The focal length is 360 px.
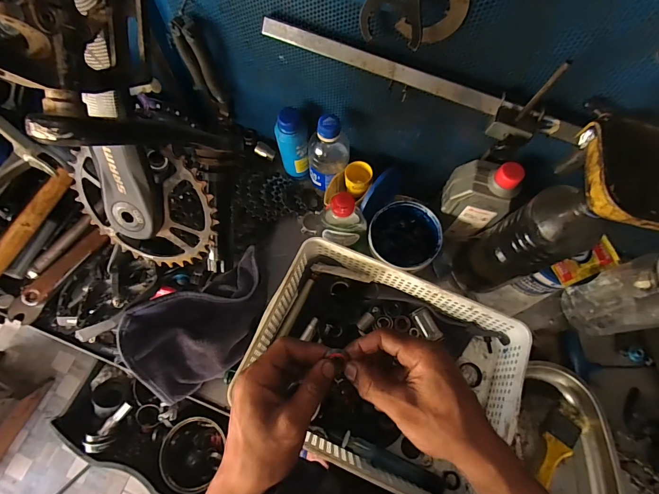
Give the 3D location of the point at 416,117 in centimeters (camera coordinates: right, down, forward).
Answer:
(11.5, -17.1, 47.0)

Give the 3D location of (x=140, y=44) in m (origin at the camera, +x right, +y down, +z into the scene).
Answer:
(-0.105, -0.113, 0.198)

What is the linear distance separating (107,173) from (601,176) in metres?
0.38

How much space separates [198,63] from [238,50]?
6.4cm

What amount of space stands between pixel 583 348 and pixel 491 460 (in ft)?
1.21

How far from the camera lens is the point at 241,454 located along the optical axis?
280 mm

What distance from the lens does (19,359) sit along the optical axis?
4.349ft

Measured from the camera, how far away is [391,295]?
1.765ft

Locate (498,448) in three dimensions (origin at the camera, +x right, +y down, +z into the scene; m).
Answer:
(0.133, 0.158, 0.279)

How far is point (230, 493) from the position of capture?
0.28 meters

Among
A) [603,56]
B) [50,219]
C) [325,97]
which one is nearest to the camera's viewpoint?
[603,56]

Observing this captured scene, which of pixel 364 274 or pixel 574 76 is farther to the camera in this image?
pixel 364 274

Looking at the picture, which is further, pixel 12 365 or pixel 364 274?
pixel 12 365

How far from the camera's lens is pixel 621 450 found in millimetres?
492

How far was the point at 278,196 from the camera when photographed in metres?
0.59

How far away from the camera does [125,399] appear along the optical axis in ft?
1.88

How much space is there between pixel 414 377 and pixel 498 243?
0.23m

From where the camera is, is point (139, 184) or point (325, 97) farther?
point (325, 97)

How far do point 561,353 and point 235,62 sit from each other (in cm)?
64.0

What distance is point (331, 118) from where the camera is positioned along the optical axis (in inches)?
18.55

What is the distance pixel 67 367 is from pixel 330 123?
4.640ft

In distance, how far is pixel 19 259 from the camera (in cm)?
53.5

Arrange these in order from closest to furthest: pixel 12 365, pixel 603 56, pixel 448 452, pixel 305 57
pixel 448 452 → pixel 603 56 → pixel 305 57 → pixel 12 365
